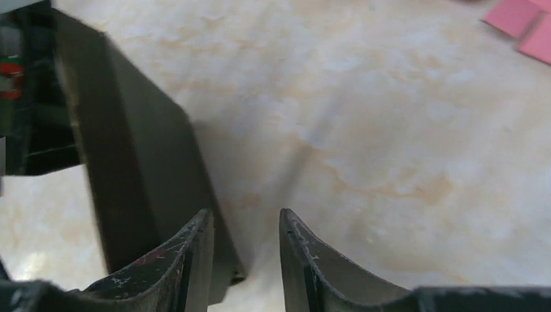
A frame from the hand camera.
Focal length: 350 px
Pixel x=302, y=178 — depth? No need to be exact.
23cm
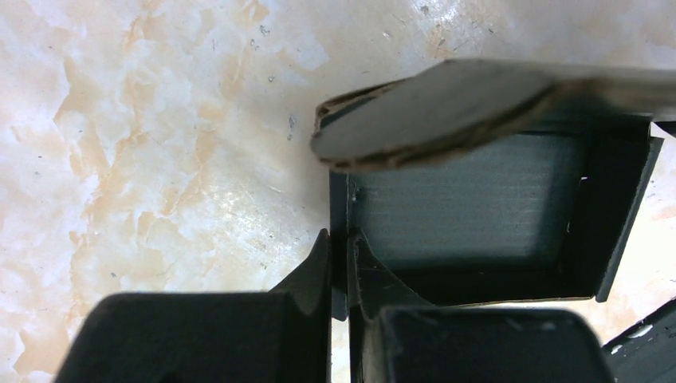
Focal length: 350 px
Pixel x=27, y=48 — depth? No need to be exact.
14cm
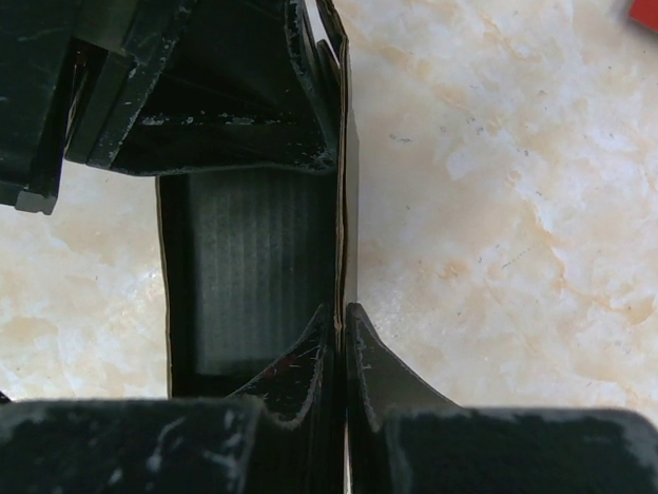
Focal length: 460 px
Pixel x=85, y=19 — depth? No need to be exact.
7cm
